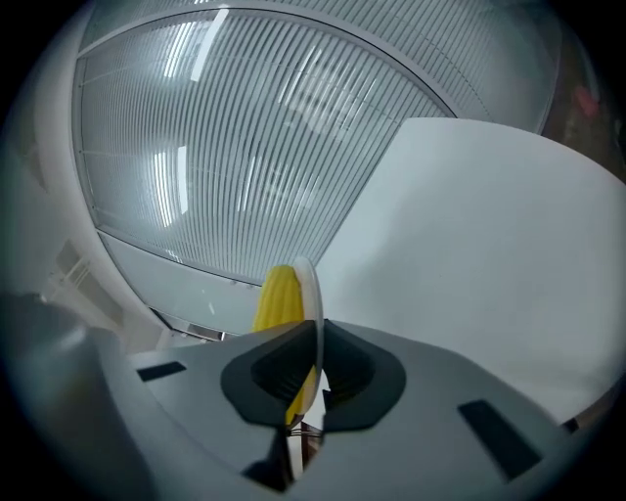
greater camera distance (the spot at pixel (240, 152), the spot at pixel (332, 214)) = spot at pixel (332, 214)
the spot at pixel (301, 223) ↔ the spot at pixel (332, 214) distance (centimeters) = 12.6
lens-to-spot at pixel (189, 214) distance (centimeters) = 51.2
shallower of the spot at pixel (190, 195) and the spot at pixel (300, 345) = spot at pixel (300, 345)
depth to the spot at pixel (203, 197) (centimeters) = 47.6
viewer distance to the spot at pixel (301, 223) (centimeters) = 58.6
